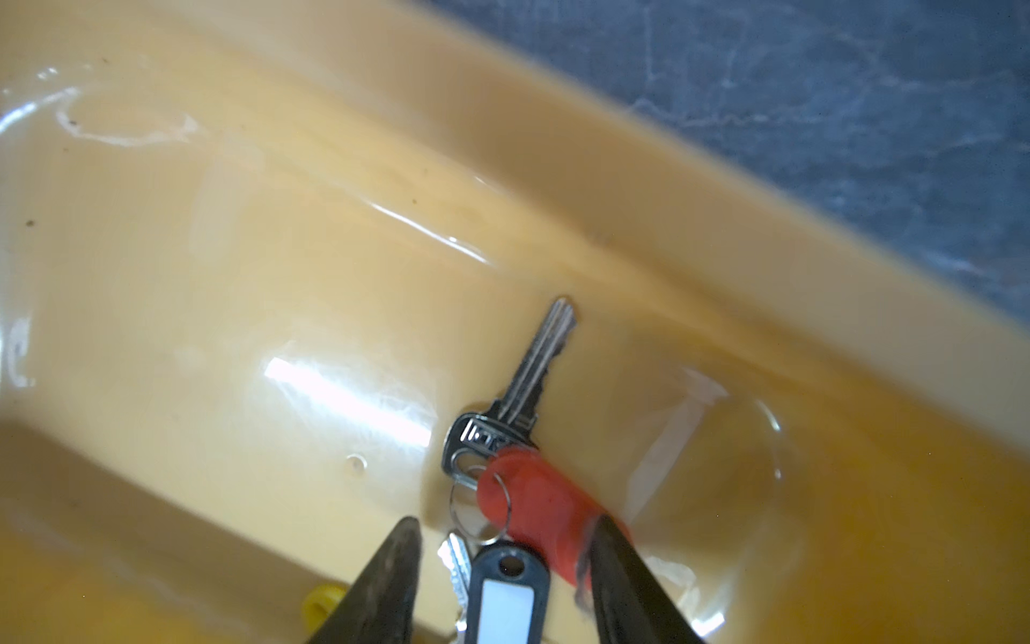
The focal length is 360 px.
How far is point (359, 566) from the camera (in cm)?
10.8
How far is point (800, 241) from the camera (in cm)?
8.1
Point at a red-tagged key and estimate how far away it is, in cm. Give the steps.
Location: (556, 511)
Edges: (518, 541), (567, 478)
Size in the image = sqrt((567 - 518)^2 + (541 - 478)^2) = 80 px
True size: about 2.1 cm
Depth = focal length * true size / size in the image = 360 * 2.1 / 80 = 9.4 cm
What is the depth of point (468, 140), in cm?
7.9
